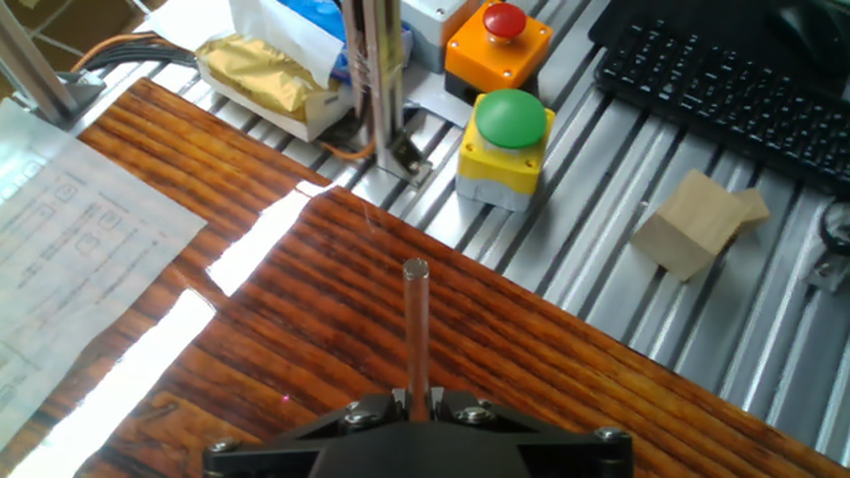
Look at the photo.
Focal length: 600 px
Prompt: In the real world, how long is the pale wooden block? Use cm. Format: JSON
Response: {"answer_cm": 8.0}

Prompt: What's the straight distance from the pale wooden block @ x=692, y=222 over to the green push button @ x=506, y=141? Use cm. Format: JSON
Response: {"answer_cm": 16.6}

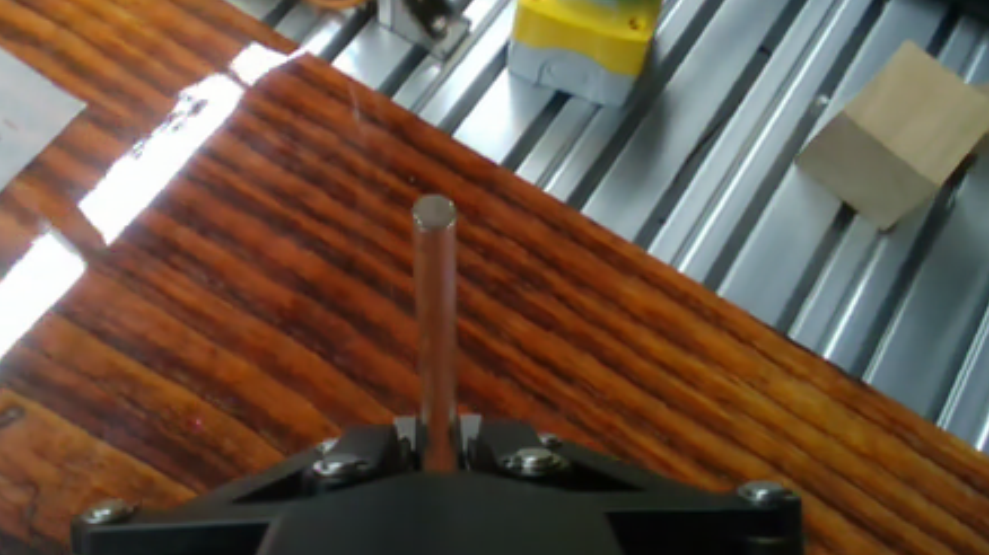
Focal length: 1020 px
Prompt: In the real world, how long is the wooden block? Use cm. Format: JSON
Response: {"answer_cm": 8.0}

